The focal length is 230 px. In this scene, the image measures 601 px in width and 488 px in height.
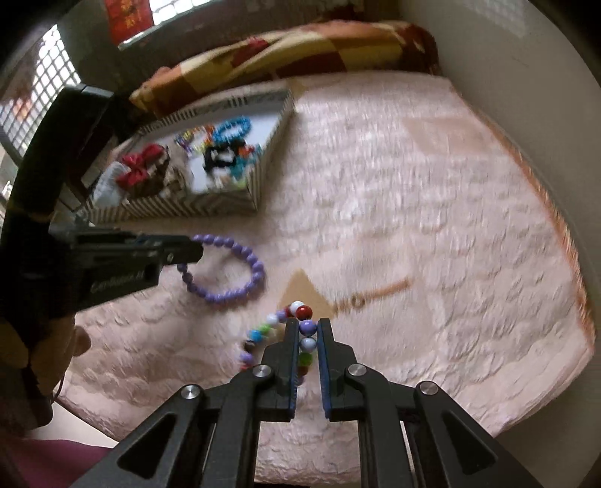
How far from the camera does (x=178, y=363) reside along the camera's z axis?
15.7 cm

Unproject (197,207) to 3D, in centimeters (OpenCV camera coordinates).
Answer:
(-10.5, -5.7, 20.8)

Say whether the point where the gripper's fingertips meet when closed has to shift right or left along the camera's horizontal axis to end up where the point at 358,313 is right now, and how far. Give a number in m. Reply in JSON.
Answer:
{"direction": "right", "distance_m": 0.038}

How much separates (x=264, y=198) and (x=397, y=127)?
20.8cm

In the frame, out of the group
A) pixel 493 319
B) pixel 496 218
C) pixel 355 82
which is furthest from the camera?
pixel 355 82

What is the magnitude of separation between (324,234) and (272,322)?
85 mm

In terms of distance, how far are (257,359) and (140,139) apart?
1.558ft

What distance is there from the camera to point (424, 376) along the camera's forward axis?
0.132m

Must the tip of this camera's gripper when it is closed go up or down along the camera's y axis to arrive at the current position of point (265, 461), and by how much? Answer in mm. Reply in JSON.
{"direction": "down", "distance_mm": 100}

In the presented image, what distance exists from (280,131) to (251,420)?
0.278 meters

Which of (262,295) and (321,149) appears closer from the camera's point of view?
(262,295)

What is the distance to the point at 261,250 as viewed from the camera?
7.64 inches

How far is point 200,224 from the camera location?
0.715 feet

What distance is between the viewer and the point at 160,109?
0.338m

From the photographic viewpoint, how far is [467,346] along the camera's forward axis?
0.134m

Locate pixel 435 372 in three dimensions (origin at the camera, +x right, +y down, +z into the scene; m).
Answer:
(0.094, 0.076, 0.131)

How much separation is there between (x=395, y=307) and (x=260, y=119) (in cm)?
31.5

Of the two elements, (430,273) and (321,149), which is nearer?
(430,273)

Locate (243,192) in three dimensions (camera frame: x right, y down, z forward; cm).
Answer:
(-5.0, -6.2, 18.4)

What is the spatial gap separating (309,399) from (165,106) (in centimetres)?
55.1

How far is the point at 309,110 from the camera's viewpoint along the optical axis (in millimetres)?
295

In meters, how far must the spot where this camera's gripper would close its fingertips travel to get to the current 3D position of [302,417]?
0.066

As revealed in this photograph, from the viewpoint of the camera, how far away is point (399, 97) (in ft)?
0.960

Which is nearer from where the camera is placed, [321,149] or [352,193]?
[352,193]

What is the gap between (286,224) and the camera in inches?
7.96

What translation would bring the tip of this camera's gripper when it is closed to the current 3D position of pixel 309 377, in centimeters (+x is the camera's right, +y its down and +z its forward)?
(0.3, 4.0, 1.5)

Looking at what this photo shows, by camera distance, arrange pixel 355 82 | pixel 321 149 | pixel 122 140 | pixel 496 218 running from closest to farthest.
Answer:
pixel 496 218 → pixel 321 149 → pixel 355 82 → pixel 122 140
